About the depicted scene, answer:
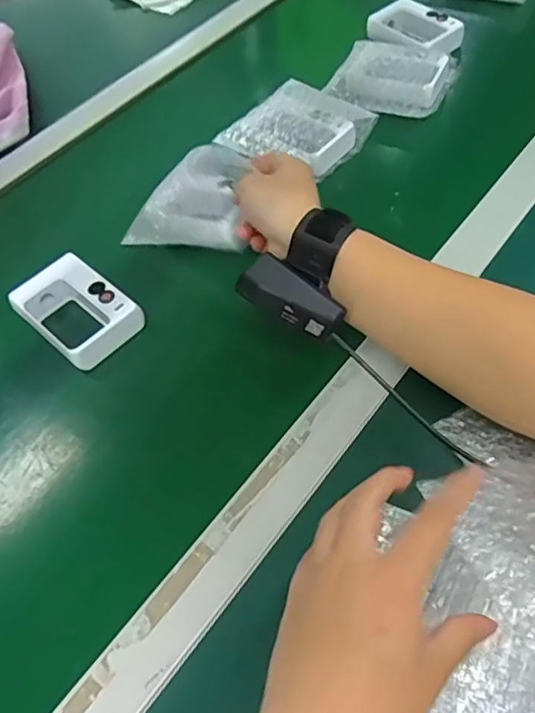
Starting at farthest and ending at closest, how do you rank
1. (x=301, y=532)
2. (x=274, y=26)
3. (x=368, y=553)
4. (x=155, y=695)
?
1. (x=274, y=26)
2. (x=301, y=532)
3. (x=155, y=695)
4. (x=368, y=553)

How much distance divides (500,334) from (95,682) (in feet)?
1.010

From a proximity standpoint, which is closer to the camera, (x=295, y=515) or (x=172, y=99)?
(x=295, y=515)

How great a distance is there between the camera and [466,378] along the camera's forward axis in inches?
13.67

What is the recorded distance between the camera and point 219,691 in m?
0.316

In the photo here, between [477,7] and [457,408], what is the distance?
56.2 cm

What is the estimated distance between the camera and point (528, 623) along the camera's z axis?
0.827 feet

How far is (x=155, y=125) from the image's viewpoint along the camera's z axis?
1554 mm

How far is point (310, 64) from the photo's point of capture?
143.2 centimetres

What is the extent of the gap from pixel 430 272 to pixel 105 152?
1.427m

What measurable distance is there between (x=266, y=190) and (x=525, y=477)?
0.845ft

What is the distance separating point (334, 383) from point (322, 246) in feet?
0.324

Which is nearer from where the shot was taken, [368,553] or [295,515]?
[368,553]

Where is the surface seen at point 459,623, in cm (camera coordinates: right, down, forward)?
(9.1, 12.6, 25.9)

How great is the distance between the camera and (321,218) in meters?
0.394

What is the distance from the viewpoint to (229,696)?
1.034 ft

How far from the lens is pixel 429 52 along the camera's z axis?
0.574m

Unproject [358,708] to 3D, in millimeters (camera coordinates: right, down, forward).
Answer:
(36, 133, 212)

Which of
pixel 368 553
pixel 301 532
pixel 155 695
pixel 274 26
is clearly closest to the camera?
pixel 368 553

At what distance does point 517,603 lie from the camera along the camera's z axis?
259mm

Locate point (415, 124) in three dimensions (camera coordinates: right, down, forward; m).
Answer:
(0.151, -0.232, 0.563)

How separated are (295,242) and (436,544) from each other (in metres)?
0.225

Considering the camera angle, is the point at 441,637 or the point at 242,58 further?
the point at 242,58
